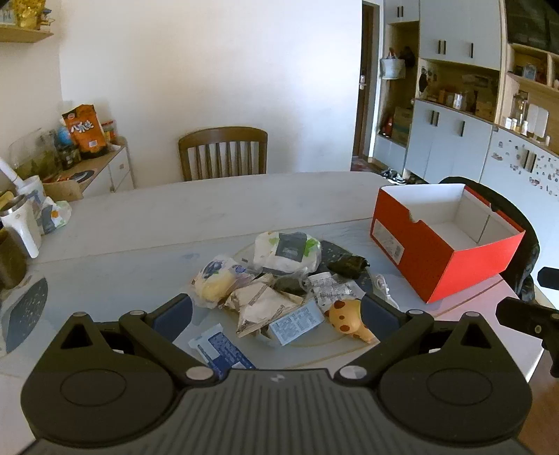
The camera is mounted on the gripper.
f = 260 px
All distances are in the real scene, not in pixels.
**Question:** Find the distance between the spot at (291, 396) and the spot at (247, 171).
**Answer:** 1320 mm.

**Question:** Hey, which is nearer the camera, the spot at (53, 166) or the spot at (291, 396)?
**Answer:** The spot at (291, 396).

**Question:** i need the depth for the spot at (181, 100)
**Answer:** 1063 mm.

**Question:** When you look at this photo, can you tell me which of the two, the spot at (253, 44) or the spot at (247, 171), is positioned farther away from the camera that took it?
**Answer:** The spot at (247, 171).

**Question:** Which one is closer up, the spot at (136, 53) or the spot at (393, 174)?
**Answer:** The spot at (136, 53).

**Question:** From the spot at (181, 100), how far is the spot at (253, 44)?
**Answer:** 428 mm.

